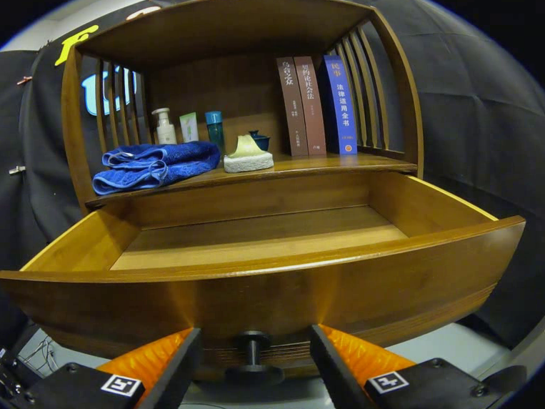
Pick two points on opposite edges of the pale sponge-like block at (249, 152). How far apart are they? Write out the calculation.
Actual span ≈ 5.8 cm
Edges: (224, 156), (264, 150)
Apparent span = √((264 − 224)² + (156 − 150)²) = 40 px
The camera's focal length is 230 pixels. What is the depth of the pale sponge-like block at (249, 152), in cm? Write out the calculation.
Depth = focal length × actual span ÷ apparent span = 230 × 5.8 ÷ 40 = 33.4 cm
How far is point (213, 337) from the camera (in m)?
0.133
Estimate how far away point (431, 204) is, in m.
0.235
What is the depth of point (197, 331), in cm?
12.5
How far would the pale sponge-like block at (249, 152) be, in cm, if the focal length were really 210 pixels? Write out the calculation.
Depth = focal length × actual span ÷ apparent span = 210 × 5.8 ÷ 40 = 30.4 cm
